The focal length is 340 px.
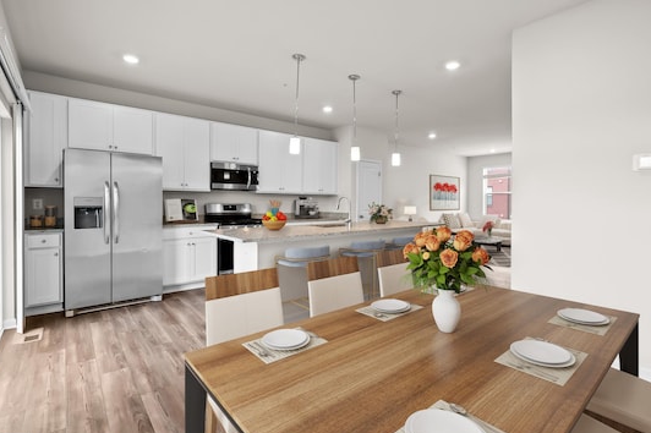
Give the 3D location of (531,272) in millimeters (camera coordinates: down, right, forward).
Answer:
(454, 1709, 2770)

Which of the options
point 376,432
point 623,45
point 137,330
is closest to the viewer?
point 376,432

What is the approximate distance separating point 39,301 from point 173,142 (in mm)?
2360

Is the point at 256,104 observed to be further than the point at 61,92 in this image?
Yes

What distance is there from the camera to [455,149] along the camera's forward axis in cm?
935

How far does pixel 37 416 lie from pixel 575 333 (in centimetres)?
287

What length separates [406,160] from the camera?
8.74m

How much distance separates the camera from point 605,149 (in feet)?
7.75

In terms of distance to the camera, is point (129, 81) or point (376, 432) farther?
point (129, 81)

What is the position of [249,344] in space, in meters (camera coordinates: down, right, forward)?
(0.46, -0.28, 1.28)

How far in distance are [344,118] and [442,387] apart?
549cm

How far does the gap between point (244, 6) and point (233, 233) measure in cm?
189

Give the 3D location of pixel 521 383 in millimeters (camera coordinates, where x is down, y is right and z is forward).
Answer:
(491, 582, 1005)

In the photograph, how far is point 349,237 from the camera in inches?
155

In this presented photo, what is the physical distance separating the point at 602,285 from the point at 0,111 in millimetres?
5136

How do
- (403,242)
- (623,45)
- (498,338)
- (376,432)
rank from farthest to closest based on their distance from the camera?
(403,242) > (623,45) > (498,338) > (376,432)

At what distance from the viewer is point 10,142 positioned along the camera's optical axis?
3315 mm

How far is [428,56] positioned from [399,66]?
367mm

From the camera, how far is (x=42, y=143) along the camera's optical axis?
388 cm

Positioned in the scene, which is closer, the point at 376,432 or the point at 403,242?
the point at 376,432

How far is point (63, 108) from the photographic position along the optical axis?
398 centimetres

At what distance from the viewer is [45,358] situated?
2.84m

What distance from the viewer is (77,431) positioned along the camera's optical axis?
196 cm
